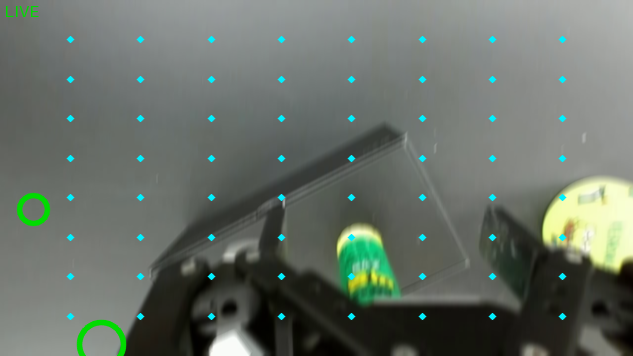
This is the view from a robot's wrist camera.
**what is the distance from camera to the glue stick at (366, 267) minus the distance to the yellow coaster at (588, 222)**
-7.0 cm

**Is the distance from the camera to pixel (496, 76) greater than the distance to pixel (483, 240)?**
Yes

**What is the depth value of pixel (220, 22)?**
28.3 cm

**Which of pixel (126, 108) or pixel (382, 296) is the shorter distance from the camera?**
Pixel (382, 296)

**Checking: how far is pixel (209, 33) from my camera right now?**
28.6 cm

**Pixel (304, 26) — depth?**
28.3 cm

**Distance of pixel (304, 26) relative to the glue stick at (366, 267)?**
19.1 cm

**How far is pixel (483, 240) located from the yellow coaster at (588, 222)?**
16.9 cm

